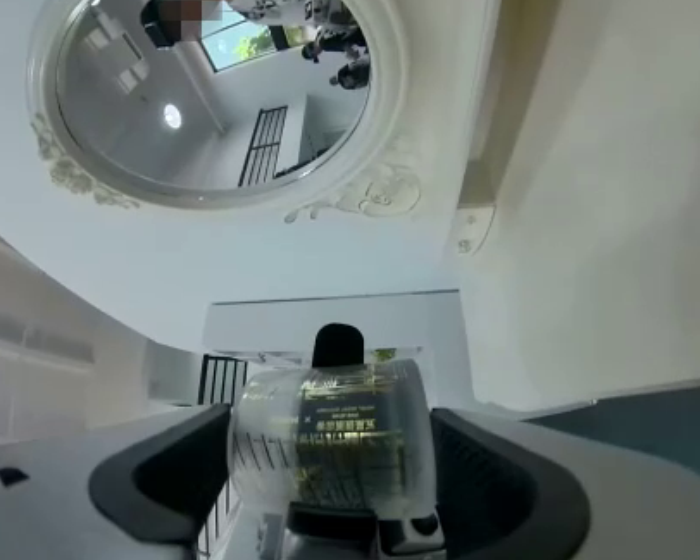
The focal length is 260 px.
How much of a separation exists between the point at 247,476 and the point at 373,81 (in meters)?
0.419

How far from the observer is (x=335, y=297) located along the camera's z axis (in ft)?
4.011

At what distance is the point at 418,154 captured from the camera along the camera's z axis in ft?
1.418

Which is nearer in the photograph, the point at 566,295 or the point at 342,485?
the point at 342,485

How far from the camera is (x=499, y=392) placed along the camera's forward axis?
0.442m

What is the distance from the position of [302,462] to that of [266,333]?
1.217 metres

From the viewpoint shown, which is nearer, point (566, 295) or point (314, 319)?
point (566, 295)

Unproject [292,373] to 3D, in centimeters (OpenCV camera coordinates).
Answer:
(-2.5, 4.1, 10.9)

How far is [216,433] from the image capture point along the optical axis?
8.6cm

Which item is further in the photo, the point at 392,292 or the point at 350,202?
the point at 392,292

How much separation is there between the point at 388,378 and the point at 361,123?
398 mm

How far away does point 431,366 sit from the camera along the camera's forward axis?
3.620 feet

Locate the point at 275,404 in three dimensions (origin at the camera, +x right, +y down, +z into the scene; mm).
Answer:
(-30, 50, 97)

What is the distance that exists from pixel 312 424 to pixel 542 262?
0.352 meters

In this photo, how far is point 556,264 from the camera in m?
0.278

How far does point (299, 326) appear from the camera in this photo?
1216 mm

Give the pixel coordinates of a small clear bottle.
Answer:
(333,435)

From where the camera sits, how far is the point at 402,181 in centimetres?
49.0

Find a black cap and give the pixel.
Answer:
(337,345)
